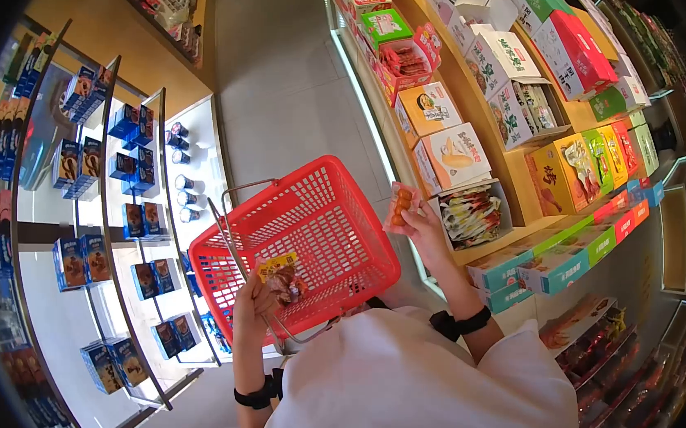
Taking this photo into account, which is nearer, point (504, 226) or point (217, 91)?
point (504, 226)

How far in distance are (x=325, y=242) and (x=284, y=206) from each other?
209 millimetres

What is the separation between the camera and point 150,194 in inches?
55.01

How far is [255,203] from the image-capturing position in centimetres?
56.9

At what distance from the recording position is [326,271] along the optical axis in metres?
0.786

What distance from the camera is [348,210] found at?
0.779m

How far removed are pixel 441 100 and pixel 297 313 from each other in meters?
0.778

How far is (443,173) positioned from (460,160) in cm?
6.7

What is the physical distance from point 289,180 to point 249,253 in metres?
0.372

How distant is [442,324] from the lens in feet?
1.331

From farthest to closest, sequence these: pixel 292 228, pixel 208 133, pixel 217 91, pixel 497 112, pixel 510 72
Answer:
pixel 208 133 → pixel 217 91 → pixel 292 228 → pixel 497 112 → pixel 510 72

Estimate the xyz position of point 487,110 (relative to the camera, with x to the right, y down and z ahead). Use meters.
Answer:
(0.446, -0.324, 0.644)

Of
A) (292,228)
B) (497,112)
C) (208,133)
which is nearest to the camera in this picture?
(497,112)

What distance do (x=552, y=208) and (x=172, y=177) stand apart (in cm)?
186.0

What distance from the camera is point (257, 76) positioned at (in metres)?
1.507

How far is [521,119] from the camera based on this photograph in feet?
1.619

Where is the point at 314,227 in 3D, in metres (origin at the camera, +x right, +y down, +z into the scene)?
(-0.093, 0.043, 0.810)

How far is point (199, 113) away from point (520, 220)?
204.7cm

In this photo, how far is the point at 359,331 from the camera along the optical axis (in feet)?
1.221

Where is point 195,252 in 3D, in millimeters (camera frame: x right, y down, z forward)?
(-387, 101, 577)

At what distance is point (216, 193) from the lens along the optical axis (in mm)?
2012

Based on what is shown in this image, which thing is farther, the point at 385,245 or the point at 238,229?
the point at 238,229

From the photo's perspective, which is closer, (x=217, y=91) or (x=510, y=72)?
(x=510, y=72)
